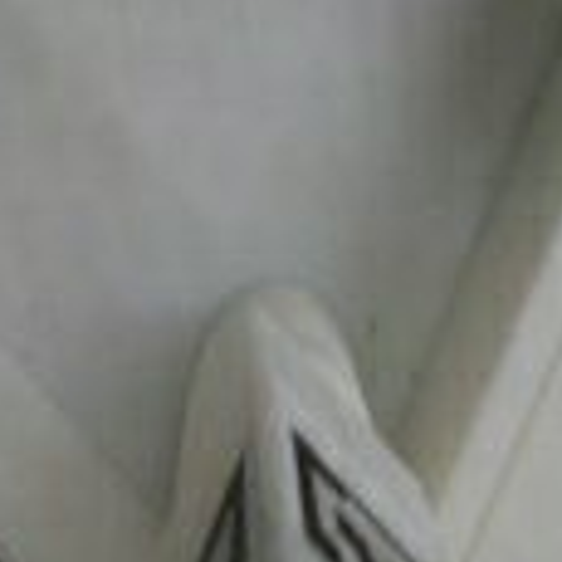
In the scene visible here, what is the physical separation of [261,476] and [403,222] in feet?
0.219

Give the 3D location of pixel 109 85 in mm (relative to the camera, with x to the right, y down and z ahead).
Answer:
(-29, -19, 134)

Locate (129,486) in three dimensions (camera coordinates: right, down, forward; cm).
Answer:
(-2.8, 2.1, 14.2)

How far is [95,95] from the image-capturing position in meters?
0.134

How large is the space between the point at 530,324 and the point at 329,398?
0.111ft

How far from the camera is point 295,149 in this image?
13.7 centimetres

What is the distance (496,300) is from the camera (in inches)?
4.95

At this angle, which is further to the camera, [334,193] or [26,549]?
[334,193]

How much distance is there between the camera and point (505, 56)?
0.137 metres

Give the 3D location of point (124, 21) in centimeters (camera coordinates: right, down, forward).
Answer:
(-2.7, -2.5, 13.2)

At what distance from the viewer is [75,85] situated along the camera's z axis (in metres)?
0.133

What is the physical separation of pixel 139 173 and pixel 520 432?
0.068 meters

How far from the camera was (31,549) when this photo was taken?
11.6 cm

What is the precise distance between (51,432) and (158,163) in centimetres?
3.2

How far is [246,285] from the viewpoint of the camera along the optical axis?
0.139 metres

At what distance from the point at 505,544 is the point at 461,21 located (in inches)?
2.03

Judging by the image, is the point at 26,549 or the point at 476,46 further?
the point at 476,46

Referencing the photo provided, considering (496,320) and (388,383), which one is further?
(388,383)

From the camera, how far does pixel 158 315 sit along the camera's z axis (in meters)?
0.139

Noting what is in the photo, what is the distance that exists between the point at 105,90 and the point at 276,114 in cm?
2.9

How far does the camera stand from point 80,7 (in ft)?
0.432
